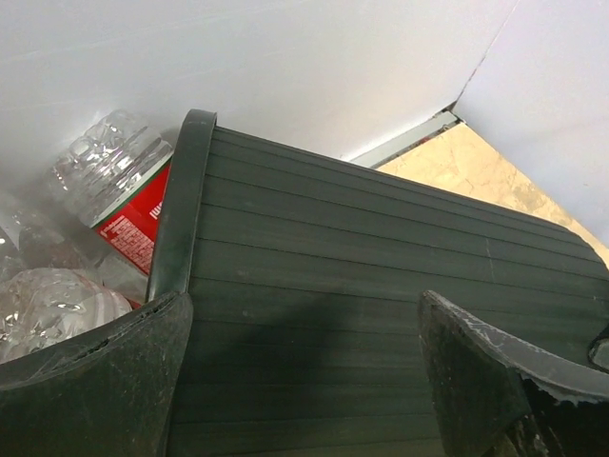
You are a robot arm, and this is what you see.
Do we move right or left to line up with the bottle at <107, 176>? Answer in a sentence.
Answer: Aligning the TCP with the bottle at <107, 176> requires a shift to the left.
Forward gap along the approach axis between gripper tips and the bottle at <107, 176> (centimeters)? Answer in a sentence.
Answer: The approach depth from the fingertips to the bottle at <107, 176> is about 8.5 cm.
